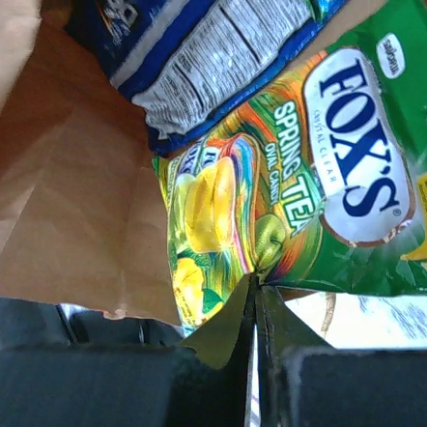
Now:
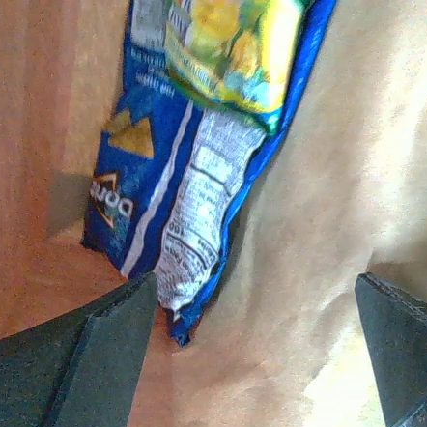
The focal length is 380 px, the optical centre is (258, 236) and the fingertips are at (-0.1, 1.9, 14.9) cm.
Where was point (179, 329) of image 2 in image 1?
[162, 147]
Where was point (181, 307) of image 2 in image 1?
[172, 133]
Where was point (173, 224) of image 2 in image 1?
[184, 58]
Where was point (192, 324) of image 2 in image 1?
[177, 149]
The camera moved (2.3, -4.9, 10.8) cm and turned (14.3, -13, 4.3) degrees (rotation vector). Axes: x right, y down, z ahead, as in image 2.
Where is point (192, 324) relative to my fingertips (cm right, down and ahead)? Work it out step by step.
In image 1: (177, 149)
Lens distortion: small
Without the rotation = (177, 149) rotated by (-14.3, 13, -4.3) degrees = (263, 249)
Shift in y = 249 − 324 = -75 px
Pixels from centre = 249 − 236 = 13 px
Depth = (focal length × move down − pixels from centre × move ahead) ÷ shift = (380 × (-4.9) − 13 × 10.8) ÷ (-75) = (-1862 − 140.4) ÷ (-75) = -2002.4 ÷ (-75) = 26.7 cm
Right of the camera = (x − centre x) × depth ÷ focal length = (192 − 258) × 26.7 ÷ 380 = -4.6 cm
Down from the camera = (y − centre y) × depth ÷ focal length = (324 − 236) × 26.7 ÷ 380 = 6.2 cm
From the fingertips = (right, down, depth) − fingertips = (-4.6, 6.2, 26.7) − (-0.1, 1.9, 14.9) = (-4.5, 4.3, 11.8) cm
Would closing now pinch that exact spot? no
